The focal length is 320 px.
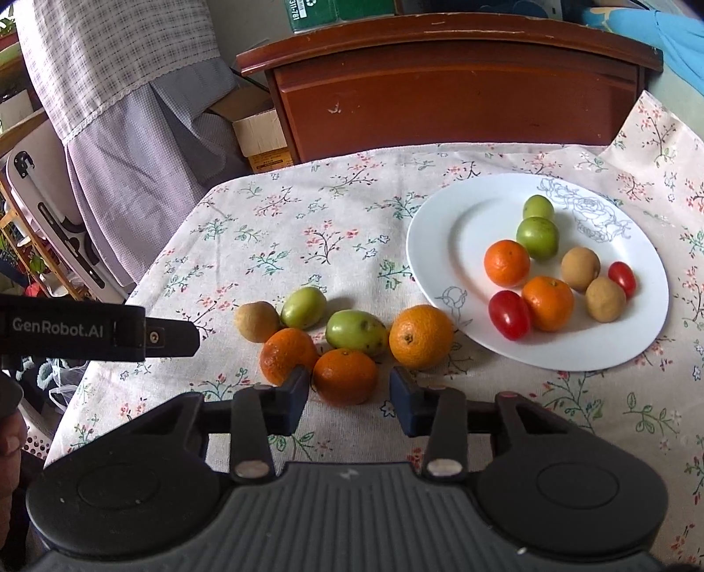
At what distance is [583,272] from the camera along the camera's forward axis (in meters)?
0.162

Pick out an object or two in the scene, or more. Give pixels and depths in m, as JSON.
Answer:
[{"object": "white plate", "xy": [445, 246], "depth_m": 0.222}]

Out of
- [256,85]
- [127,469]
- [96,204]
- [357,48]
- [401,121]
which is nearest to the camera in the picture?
[127,469]

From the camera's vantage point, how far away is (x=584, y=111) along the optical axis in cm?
25.2

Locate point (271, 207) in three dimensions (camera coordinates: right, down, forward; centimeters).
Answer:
(-8.2, -9.6, 34.0)

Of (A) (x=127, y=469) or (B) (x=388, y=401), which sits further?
(B) (x=388, y=401)

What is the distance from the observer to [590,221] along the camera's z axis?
0.214 metres

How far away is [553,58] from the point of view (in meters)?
0.220

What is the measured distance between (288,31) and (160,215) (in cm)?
51.1

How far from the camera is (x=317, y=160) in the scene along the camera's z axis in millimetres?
379

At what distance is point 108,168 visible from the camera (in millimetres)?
432

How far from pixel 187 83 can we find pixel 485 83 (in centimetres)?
46.8

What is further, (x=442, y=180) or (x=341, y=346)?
(x=442, y=180)

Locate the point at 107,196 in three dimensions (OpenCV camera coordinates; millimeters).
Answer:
(-445, -184, 468)

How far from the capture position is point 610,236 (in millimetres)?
197

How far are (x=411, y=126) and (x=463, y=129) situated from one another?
0.059 metres

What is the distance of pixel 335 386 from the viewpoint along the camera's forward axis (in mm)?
154

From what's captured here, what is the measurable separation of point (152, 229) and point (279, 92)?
36.9cm
